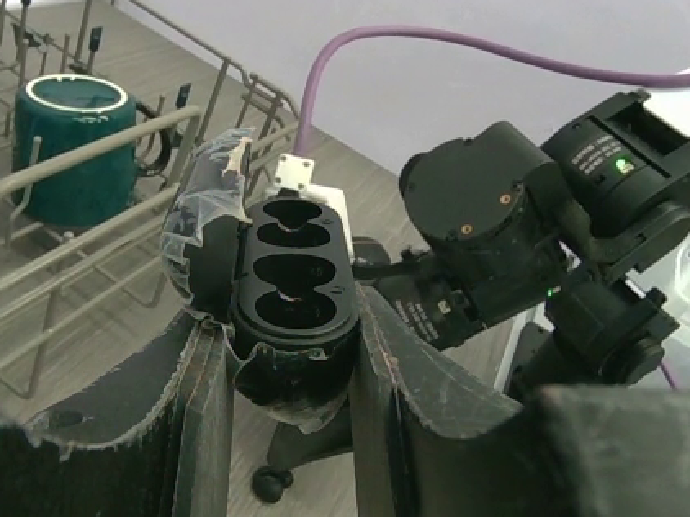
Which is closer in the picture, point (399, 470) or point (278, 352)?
point (399, 470)

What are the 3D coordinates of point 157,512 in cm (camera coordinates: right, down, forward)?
(-2.0, 2.7, 6.7)

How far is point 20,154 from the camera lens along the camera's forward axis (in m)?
0.421

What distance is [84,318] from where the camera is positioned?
44.8 cm

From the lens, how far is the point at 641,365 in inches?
18.89

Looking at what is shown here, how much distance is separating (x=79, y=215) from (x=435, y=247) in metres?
0.271

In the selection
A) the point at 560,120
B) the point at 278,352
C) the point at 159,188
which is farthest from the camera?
the point at 560,120

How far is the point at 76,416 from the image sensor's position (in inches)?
2.80

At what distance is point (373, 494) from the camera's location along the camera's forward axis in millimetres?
97

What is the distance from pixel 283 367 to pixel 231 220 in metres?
0.026

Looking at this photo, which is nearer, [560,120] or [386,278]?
[386,278]

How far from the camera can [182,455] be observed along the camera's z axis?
0.080 meters

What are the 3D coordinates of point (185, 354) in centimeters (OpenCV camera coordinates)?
(-2.4, 1.4, 9.7)

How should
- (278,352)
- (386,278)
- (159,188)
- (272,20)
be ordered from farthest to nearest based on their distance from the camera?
(272,20) > (159,188) > (386,278) > (278,352)

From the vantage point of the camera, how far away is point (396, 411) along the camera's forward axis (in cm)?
7.9

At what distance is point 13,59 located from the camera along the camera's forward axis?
630 mm

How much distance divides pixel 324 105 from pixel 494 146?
0.588 m

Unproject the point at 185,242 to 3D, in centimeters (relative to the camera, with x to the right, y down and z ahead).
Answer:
(-2.7, -0.3, 10.7)

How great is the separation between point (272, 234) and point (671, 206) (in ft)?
0.886

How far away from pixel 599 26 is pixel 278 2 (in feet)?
1.300

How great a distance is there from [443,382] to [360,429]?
31 millimetres

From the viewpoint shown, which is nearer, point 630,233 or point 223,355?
point 223,355

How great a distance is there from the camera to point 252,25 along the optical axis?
2.805 ft
